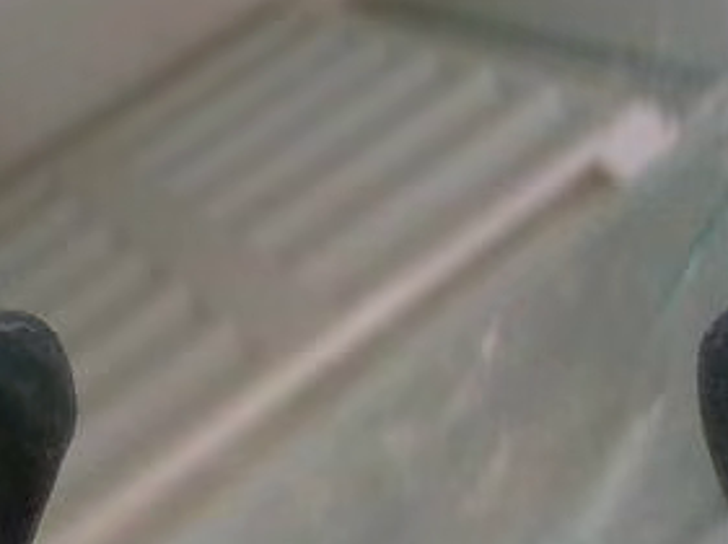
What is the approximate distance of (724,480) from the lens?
3.84 inches

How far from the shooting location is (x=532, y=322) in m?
0.381

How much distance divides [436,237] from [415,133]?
6.2cm

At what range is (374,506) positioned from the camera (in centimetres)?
37.2

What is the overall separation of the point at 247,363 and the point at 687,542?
10.91 inches

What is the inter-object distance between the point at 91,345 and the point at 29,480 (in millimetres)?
270

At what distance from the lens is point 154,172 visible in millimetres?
433

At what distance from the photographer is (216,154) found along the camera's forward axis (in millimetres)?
427

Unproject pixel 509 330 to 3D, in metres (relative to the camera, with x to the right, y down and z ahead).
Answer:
(0.052, 0.021, 0.375)

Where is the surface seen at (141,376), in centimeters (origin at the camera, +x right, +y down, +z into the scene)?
(-7.1, 3.3, 33.1)

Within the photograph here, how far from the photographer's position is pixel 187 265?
0.371 metres

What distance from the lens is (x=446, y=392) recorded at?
370 millimetres

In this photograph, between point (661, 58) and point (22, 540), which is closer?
point (22, 540)

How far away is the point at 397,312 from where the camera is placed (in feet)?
1.092

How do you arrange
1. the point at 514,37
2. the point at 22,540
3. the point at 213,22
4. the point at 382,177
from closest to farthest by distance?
the point at 22,540 → the point at 382,177 → the point at 514,37 → the point at 213,22

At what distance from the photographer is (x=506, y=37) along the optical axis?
431 mm

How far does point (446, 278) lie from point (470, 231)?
0.017 m

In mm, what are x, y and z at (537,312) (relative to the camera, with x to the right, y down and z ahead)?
(63, 15, 381)

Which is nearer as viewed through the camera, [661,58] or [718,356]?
[718,356]

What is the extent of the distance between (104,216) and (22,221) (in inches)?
1.81

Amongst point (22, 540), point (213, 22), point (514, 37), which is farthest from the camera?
point (213, 22)

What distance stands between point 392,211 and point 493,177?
36 millimetres

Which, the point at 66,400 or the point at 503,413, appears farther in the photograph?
the point at 503,413
